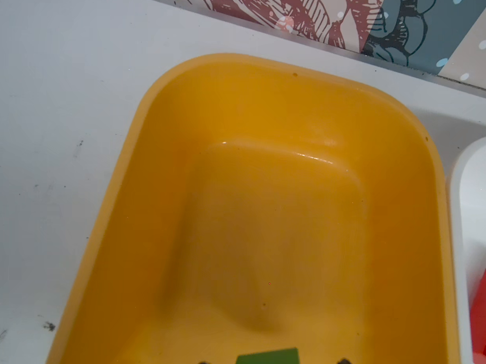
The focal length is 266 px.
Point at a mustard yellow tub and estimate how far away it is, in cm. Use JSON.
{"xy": [440, 219], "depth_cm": 13.6}
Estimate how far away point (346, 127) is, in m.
0.178
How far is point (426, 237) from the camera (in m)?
0.141
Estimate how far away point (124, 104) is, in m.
0.205
